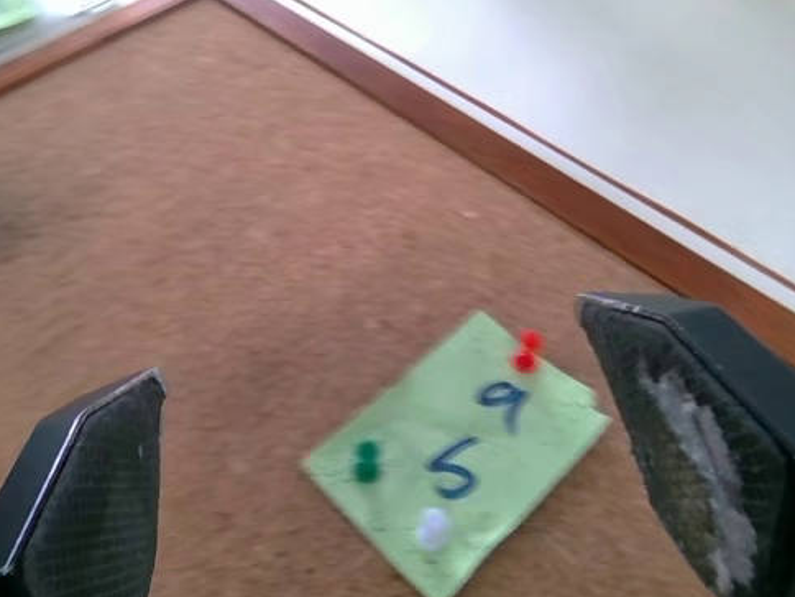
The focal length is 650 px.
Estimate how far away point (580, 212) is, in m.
0.238
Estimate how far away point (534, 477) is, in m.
0.182
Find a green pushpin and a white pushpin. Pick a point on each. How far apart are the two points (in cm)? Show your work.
Green pushpin: pixel (367, 467), depth: about 18.2 cm
White pushpin: pixel (436, 525), depth: about 17.5 cm
Difference across the image: about 2.3 cm
Depth difference = 18.2 - 17.5 = 0.7 cm
Distance = sqrt(difference across the image^2 + depth difference^2) = sqrt(2.3^2 + 0.7^2) = 2.4 cm
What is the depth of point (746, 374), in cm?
6.7
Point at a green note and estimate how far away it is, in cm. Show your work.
Position in the image: (477, 438)
Edge pixels: (398, 383), (528, 514)
Size in pixels = sqrt((528 - 398)^2 + (514 - 383)^2) = 185 px
Real size: about 5.1 cm
Distance = focal length * real size / size in pixels = 650 * 5.1 / 185 = 17.9 cm
